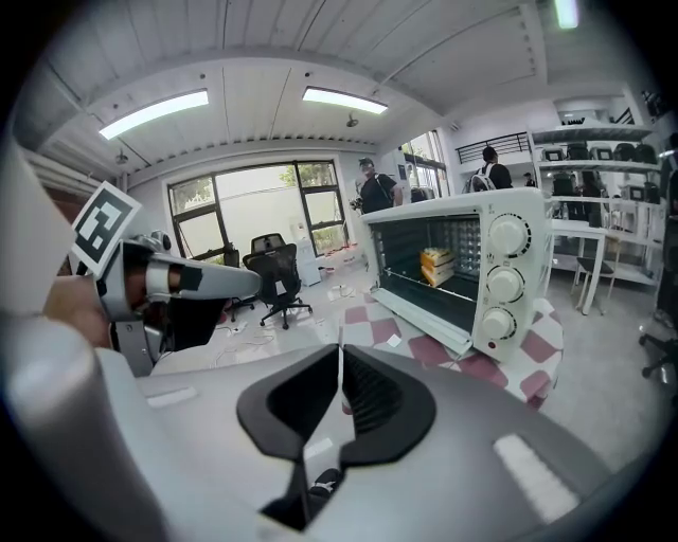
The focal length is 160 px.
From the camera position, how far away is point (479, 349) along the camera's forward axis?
201 mm

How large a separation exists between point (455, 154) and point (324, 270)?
4.785 metres

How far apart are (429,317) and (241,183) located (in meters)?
3.490

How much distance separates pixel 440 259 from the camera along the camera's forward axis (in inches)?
11.95

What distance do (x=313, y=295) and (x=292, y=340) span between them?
40.00 inches

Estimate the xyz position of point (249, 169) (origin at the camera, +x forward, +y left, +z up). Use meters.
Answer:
(2.579, 1.798, 1.852)

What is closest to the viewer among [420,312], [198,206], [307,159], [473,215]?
[473,215]

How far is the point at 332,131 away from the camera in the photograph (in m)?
2.660

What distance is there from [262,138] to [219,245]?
2107 millimetres

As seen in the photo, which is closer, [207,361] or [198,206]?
[207,361]

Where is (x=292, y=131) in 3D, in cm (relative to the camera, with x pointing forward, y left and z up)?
(236.0, 90.4, 244.9)

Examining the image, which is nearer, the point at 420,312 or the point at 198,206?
the point at 420,312

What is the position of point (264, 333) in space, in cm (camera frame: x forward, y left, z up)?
(166.7, 90.4, -79.9)

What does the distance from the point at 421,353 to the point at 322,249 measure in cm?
334.7

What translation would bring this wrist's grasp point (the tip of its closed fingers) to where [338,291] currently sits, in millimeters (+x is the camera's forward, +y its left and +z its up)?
(2320, 51, -352)

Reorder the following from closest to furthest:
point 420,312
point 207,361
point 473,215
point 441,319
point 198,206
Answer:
point 473,215 → point 441,319 → point 420,312 → point 207,361 → point 198,206

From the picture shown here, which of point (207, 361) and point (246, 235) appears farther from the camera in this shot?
point (246, 235)

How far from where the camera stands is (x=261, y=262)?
1.415 m

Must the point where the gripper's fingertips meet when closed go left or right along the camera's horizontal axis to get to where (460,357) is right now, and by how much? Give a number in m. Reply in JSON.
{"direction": "right", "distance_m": 0.218}

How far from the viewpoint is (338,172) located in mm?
3344

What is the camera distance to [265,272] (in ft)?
4.912

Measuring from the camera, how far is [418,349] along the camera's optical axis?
274 mm

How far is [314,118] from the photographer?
6.899 feet

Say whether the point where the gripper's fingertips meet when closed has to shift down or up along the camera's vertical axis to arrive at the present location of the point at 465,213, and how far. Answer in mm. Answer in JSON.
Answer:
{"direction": "up", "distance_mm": 126}

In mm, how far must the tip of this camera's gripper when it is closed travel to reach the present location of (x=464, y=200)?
233

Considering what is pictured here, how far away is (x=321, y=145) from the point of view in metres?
2.881

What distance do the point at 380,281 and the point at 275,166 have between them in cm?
342.8
